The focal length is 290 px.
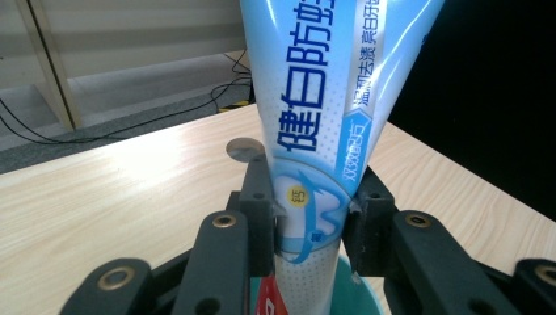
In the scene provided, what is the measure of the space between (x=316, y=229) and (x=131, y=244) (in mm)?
210

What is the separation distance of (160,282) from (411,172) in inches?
14.87

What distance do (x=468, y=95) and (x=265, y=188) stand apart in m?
0.800

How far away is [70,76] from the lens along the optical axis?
1.208 meters

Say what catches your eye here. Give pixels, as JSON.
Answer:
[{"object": "round grey cable cap", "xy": [244, 147]}, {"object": "teal cup", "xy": [357, 295]}]

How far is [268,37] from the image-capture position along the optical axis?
7.5 cm

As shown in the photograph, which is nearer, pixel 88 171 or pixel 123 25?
pixel 88 171

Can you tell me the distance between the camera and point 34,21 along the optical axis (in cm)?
102.7

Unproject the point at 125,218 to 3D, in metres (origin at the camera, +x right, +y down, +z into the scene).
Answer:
(-0.137, 0.054, 0.253)

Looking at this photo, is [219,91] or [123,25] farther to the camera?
[219,91]

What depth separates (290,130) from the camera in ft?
0.258

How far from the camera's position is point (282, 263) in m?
0.085

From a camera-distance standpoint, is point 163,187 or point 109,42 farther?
point 109,42

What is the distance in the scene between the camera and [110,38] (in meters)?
1.234

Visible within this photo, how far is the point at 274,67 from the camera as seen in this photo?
0.250 feet

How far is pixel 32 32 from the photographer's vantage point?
1.038 metres

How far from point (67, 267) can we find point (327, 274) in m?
0.220

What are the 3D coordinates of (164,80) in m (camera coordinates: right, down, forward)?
(-0.738, -0.500, 1.843)
